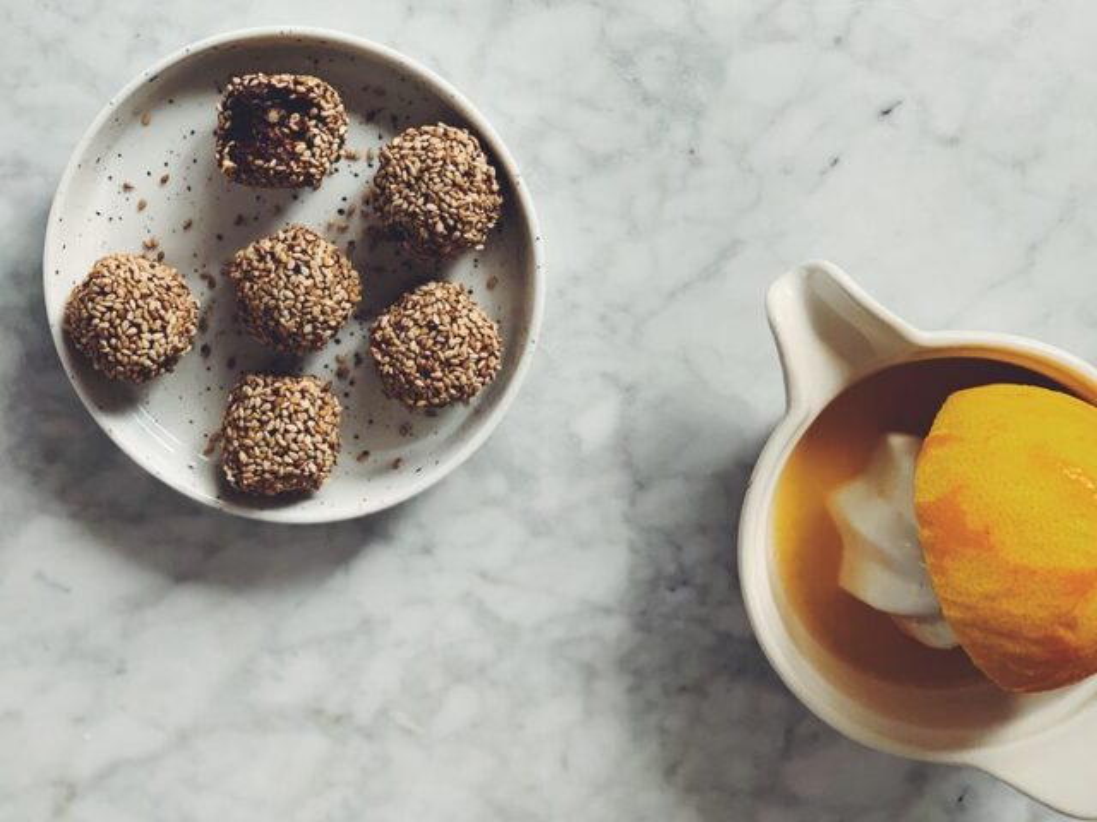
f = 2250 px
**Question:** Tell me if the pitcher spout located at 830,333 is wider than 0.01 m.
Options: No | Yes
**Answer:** Yes

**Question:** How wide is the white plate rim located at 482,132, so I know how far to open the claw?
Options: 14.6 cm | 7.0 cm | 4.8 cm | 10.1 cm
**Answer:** 14.6 cm

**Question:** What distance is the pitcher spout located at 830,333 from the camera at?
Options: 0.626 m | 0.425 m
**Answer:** 0.626 m

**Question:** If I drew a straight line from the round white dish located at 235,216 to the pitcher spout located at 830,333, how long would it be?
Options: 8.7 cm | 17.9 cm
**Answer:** 17.9 cm

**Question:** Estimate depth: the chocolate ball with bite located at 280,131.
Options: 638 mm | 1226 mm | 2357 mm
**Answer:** 638 mm

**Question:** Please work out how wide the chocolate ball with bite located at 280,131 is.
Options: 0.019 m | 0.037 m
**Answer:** 0.037 m

